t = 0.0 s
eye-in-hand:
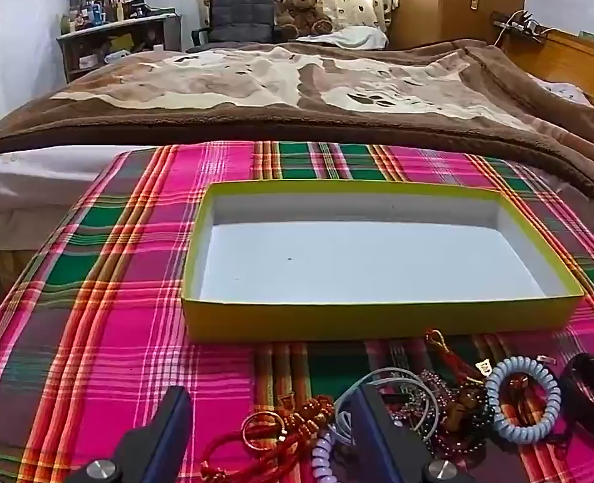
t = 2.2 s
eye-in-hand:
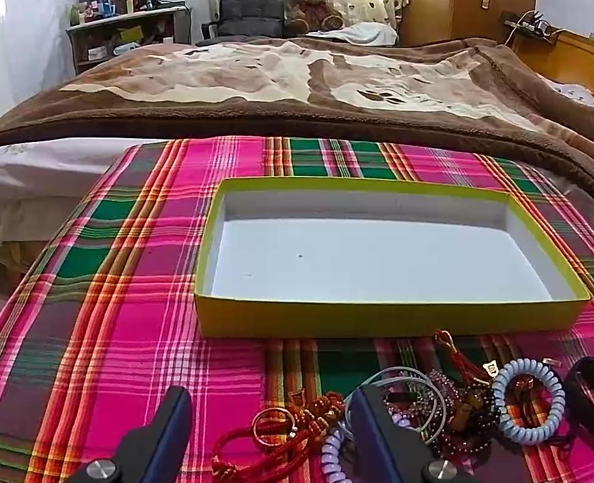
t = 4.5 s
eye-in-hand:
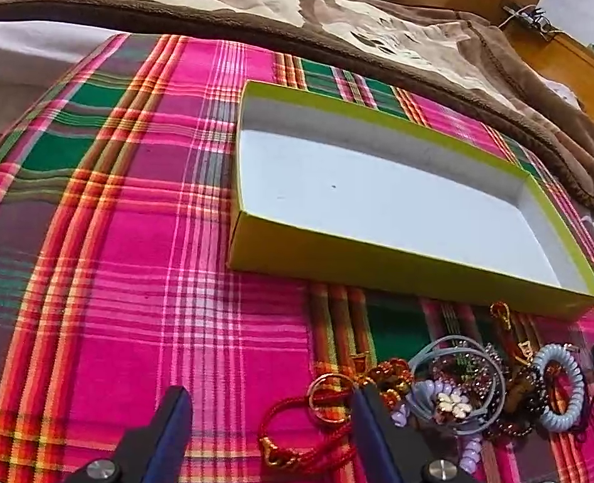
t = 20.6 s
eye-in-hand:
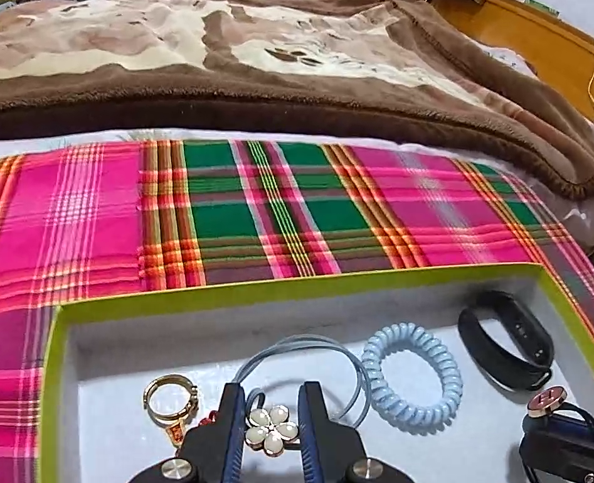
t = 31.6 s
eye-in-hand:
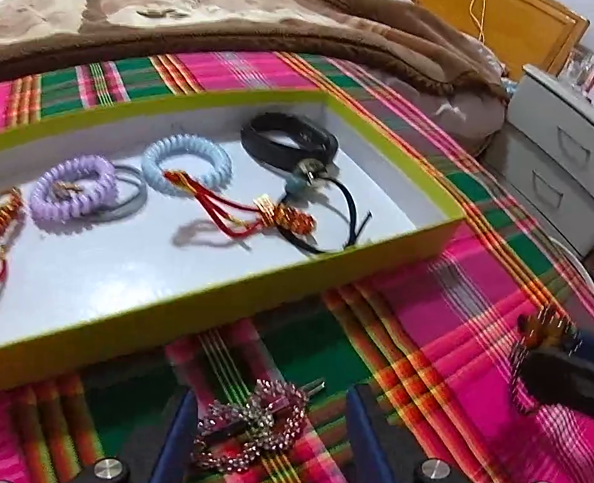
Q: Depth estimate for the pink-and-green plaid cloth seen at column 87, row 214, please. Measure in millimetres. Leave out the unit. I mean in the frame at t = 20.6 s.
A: 211
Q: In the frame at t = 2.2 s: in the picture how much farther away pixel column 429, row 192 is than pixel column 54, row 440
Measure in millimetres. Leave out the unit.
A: 184
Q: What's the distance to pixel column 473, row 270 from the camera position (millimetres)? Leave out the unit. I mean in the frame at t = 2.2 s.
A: 290
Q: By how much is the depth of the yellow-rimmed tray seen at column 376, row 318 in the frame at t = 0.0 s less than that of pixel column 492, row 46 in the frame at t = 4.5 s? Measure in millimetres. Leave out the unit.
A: 1143
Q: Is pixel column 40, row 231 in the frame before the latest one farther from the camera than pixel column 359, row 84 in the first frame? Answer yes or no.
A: no
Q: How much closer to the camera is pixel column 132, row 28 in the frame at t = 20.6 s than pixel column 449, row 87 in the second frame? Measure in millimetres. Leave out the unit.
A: 461
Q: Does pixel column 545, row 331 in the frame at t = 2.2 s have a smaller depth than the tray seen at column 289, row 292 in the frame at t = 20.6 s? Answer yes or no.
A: no
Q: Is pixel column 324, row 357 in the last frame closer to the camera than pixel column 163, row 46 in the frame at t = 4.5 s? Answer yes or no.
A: yes
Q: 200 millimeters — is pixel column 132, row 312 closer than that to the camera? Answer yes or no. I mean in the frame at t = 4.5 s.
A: yes
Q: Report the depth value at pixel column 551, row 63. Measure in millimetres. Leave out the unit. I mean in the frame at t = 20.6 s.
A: 1145
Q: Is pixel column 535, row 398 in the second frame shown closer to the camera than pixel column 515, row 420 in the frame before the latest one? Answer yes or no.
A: no
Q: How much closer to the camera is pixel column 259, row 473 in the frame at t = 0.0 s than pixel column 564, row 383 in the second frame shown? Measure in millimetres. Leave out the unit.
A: 36
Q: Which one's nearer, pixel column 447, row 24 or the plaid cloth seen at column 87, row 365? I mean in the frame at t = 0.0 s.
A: plaid cloth seen at column 87, row 365
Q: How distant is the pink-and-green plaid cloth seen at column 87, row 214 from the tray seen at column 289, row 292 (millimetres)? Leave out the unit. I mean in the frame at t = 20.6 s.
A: 137
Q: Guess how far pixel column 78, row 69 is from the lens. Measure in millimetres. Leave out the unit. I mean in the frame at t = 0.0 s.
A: 2017
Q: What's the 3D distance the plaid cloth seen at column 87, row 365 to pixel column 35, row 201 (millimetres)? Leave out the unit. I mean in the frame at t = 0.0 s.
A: 475
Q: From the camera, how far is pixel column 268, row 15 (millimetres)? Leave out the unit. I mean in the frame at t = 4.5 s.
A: 743
